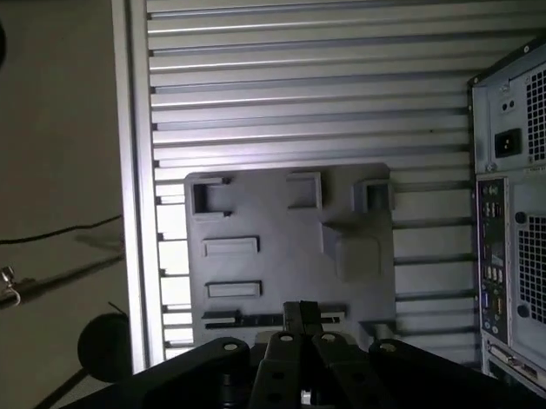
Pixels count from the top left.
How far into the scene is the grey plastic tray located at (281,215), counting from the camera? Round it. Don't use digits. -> thirty-six centimetres
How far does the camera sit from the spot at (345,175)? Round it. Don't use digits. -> thirty-six centimetres
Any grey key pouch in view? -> no
